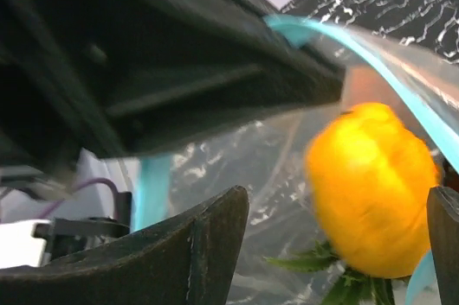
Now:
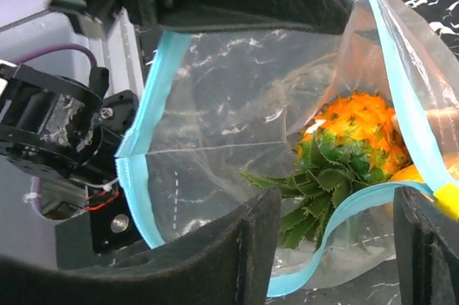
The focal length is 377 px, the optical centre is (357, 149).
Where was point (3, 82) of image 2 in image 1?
[42, 241]
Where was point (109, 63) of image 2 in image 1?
[130, 182]
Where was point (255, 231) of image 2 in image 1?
on the gripper
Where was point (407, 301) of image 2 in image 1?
on the gripper
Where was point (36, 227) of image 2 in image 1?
out of view
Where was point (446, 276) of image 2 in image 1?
on the gripper
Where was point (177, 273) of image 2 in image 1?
on the gripper
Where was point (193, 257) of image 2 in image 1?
on the gripper
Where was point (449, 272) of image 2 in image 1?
on the gripper
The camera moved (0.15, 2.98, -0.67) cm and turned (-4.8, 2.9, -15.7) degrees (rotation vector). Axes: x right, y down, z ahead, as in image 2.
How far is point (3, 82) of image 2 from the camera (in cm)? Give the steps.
Same point in image 1: (42, 241)
Lens distortion: too large to triangulate
Depth ≈ 29.8 cm
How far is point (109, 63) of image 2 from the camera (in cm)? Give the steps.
Same point in image 1: (130, 182)
Lens distortion: small
With the camera's turn undone = (130, 182) rotated by (4.8, -2.9, 15.7) degrees = (106, 84)
Parallax in y = 84 − 63 = 21 px
Pixels from centre = 84 − 149 = -65 px
Depth = (focal length × move down − pixels from centre × move ahead) ÷ parallax = (377 × 2.98 − (-65) × (-0.67)) ÷ 21 = (1123.46 − 43.55) ÷ 21 = 1079.91 ÷ 21 = 51.4 cm
